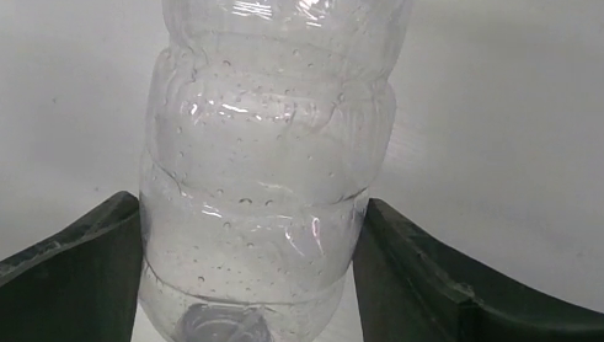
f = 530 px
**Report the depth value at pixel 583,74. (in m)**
0.318 meters

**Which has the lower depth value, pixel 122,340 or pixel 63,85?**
pixel 122,340

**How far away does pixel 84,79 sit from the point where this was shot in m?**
0.350 meters

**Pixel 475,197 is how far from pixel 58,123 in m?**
0.276 meters

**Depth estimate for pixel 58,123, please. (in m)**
0.352 meters

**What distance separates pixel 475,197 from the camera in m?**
0.324 meters

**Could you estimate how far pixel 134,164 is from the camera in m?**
0.346 meters

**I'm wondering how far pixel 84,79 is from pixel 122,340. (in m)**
0.274 meters

